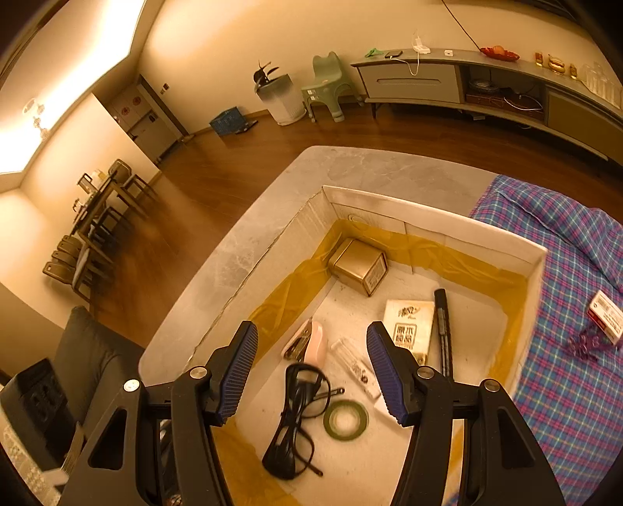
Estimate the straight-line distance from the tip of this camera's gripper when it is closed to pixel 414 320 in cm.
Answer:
13.4

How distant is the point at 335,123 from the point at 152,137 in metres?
4.389

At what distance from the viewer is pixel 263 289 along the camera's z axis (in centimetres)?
22.6

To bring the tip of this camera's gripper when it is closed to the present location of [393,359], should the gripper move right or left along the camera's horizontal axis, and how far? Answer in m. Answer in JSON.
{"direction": "right", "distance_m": 0.032}

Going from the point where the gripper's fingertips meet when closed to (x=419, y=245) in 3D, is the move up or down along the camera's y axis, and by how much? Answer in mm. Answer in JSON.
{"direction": "up", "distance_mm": 54}

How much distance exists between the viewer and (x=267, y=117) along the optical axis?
2.372m

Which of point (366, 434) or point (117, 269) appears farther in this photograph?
point (117, 269)

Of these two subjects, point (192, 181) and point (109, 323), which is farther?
point (192, 181)

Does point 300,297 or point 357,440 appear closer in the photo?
point 357,440

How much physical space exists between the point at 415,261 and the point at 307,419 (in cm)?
21.0

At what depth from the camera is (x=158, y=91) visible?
2976 mm

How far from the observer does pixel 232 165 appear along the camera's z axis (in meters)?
1.936

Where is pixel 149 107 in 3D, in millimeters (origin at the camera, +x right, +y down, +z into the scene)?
(-3410, -3294, 3356)

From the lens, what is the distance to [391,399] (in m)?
0.075

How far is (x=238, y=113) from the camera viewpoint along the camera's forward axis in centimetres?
252.9

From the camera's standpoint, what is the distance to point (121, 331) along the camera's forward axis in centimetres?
140.1

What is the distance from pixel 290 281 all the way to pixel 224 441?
20.7 centimetres

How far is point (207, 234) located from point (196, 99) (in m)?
2.920

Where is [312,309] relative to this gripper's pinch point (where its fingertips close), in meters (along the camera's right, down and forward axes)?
(0.001, 0.020, 0.165)

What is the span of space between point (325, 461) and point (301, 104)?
7.568 feet

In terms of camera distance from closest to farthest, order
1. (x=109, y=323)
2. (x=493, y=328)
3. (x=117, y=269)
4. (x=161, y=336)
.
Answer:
1. (x=493, y=328)
2. (x=161, y=336)
3. (x=109, y=323)
4. (x=117, y=269)

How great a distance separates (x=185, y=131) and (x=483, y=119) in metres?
5.048

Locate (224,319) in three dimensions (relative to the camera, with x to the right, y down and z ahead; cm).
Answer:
(-7.8, 5.1, 20.4)

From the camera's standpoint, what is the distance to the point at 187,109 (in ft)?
10.337

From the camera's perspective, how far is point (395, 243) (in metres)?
0.236

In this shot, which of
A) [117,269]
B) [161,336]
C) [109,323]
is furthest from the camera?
[117,269]

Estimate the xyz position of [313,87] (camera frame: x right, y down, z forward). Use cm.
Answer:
(1.6, -126.9, 138.2)
